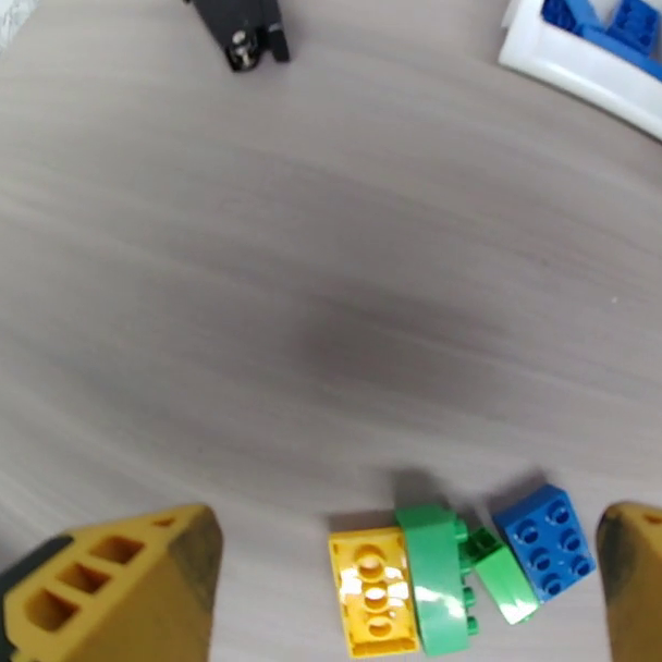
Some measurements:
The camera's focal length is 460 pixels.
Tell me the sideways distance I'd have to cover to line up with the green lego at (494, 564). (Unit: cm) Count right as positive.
3.5
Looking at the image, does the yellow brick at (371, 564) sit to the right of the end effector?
No.
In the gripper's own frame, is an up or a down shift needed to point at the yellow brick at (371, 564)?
down
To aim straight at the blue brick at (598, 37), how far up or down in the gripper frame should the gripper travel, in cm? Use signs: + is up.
13.2
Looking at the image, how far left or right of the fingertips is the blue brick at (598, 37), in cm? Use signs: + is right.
11.0
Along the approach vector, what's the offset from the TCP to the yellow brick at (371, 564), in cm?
4.5
